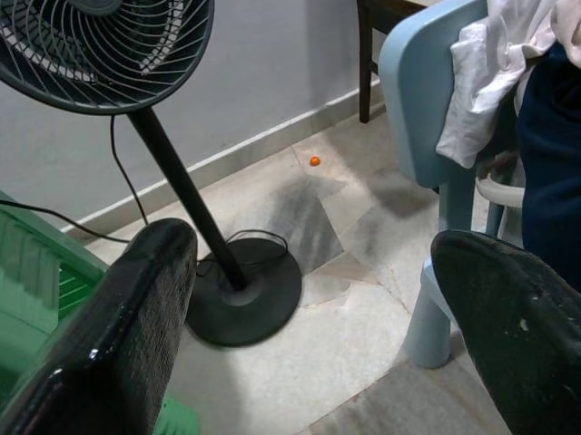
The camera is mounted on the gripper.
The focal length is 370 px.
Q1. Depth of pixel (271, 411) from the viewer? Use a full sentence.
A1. Seen from the camera, pixel (271, 411) lies at a depth of 76.5 centimetres.

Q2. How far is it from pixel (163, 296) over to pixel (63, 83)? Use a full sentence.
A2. The actual distance between pixel (163, 296) and pixel (63, 83) is close to 40.4 centimetres.

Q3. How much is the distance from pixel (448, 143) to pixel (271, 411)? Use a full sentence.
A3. Taking depth into account, pixel (448, 143) and pixel (271, 411) are 65.7 centimetres apart.

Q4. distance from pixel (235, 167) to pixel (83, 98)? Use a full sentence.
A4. The vector from pixel (235, 167) to pixel (83, 98) has a length of 84.6 centimetres.

